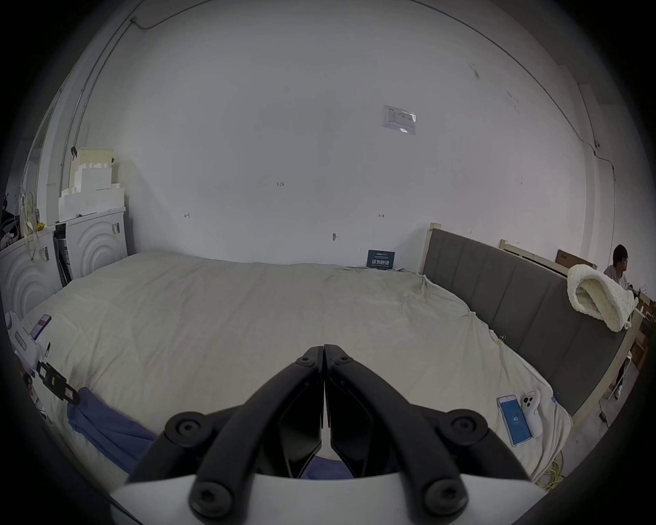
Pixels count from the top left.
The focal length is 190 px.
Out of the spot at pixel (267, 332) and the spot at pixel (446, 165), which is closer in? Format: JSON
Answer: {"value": "spot at pixel (267, 332)"}
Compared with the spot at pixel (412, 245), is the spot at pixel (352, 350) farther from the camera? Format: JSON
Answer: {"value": false}
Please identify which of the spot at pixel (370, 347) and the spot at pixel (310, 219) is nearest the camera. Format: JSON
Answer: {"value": "spot at pixel (370, 347)"}
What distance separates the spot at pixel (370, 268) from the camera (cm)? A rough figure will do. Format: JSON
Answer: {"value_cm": 112}
